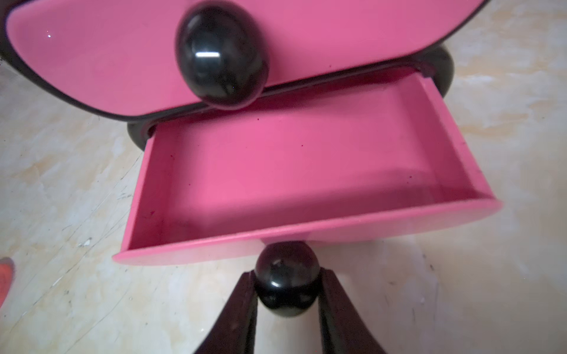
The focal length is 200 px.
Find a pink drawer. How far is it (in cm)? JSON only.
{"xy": [345, 160], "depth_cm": 12.9}
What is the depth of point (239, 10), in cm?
6.7
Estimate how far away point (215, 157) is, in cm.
14.4
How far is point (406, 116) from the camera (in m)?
0.128
